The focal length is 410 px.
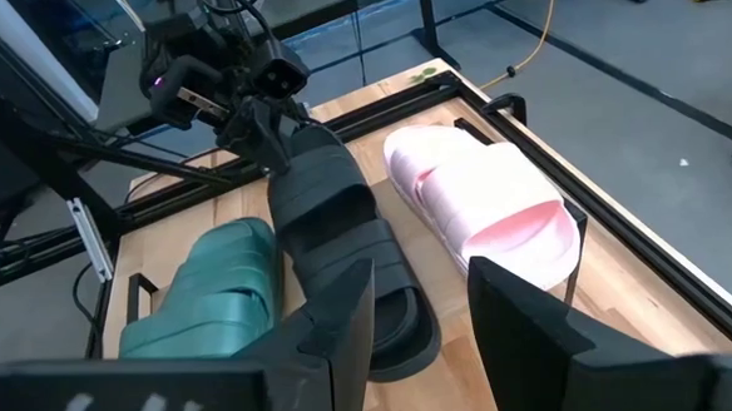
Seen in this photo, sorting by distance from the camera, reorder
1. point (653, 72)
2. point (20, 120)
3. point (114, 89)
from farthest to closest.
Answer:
1. point (653, 72)
2. point (114, 89)
3. point (20, 120)

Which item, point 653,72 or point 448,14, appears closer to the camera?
point 653,72

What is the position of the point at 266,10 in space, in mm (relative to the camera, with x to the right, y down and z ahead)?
(-280, -551, 1161)

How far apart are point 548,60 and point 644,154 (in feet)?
3.395

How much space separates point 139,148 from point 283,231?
3.503 ft

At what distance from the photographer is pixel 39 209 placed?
2.910 metres

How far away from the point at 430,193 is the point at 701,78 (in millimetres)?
2519

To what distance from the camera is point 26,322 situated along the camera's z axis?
78.86 inches

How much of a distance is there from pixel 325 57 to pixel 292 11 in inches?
92.80

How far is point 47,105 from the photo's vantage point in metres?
2.885

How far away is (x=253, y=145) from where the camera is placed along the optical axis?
1.237 feet

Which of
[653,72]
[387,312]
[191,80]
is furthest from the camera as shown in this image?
[653,72]

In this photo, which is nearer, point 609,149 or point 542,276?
point 542,276

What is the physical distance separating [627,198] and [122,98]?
1.873m

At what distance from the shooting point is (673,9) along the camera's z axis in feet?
8.569

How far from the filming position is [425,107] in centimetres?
84.4

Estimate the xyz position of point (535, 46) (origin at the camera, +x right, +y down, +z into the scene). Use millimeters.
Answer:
(1157, -1079, 2700)

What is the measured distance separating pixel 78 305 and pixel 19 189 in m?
2.788

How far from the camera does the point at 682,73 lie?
6.958 feet

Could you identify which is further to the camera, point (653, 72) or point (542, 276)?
point (653, 72)

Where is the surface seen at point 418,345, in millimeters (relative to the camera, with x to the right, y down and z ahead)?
(39, 105, 304)

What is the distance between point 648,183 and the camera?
1671 millimetres

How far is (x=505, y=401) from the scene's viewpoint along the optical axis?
0.264 feet
